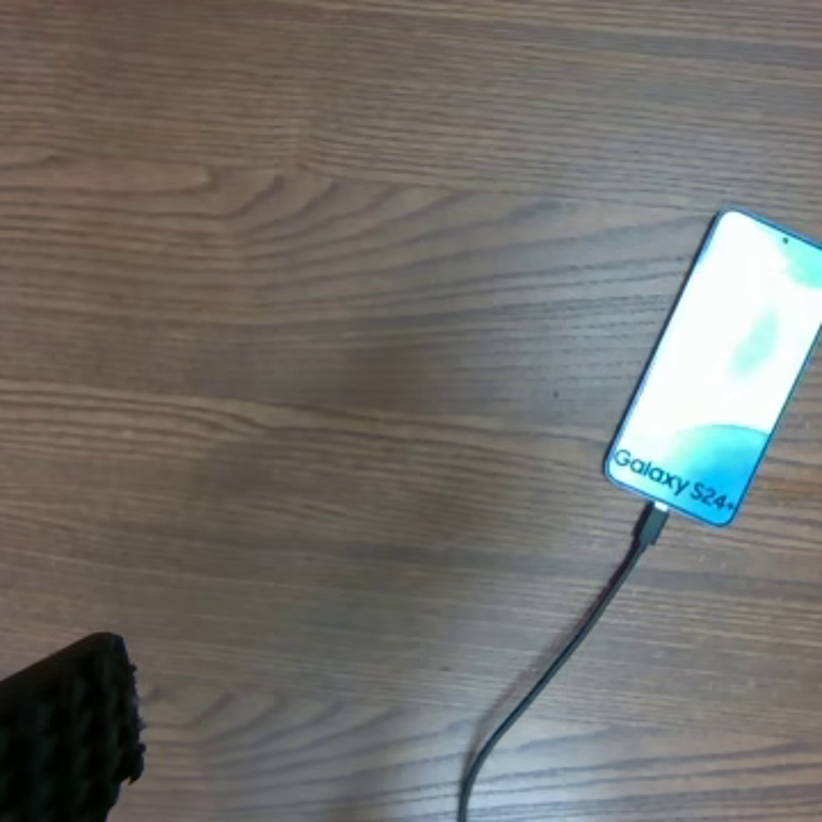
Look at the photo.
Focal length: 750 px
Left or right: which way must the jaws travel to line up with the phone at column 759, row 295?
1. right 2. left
1
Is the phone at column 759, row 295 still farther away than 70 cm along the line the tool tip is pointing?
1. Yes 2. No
2
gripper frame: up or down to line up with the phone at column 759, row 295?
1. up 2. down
2
